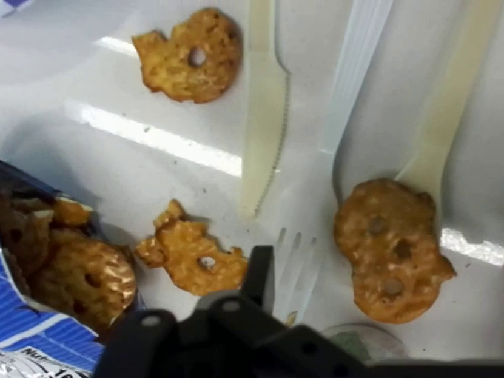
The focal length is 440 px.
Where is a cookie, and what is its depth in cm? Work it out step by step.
Location: (193, 81)
Endpoints: (143, 80), (240, 41)
Size in the image = √((240 - 143)² + (80 - 41)²) = 105 px
Physical size ≈ 4.2 cm
Distance = focal length · physical size / size in the image = 440 · 4.2 / 105 = 17.6 cm
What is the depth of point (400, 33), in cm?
16.6
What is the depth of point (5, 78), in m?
0.185
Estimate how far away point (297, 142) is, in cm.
18.2
